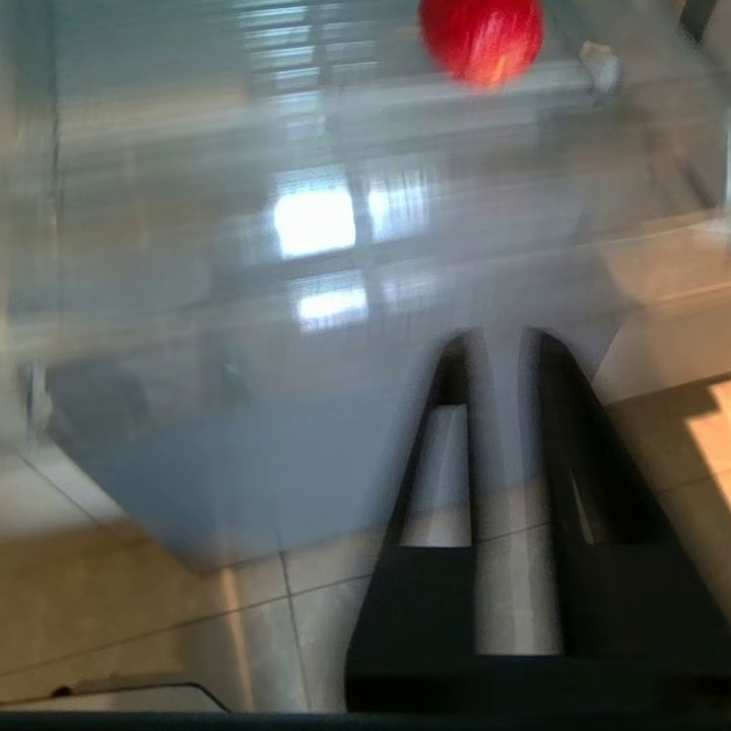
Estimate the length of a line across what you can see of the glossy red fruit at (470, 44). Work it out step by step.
Actual size ≈ 7.8 cm
Endpoints: (425, 44), (541, 44)
Size in the image = 541 - 425 = 116 px
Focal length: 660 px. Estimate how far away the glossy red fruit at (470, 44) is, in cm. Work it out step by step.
Depth = focal length * actual size / size in the image = 660 * 7.8 / 116 = 44.4 cm
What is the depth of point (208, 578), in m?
1.111
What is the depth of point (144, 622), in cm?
106.7
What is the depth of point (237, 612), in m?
1.086
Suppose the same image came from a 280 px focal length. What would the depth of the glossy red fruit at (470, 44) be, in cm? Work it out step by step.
Depth = focal length * actual size / size in the image = 280 * 7.8 / 116 = 18.8 cm
